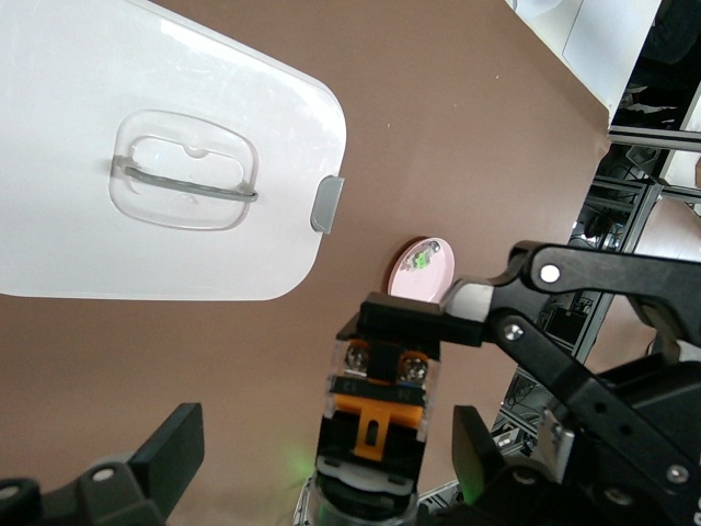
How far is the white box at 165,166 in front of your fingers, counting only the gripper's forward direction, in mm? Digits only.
198
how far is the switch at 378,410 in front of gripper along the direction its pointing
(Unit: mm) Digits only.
44
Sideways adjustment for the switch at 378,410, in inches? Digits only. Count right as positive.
0.9
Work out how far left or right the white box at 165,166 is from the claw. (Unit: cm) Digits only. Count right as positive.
-14.6
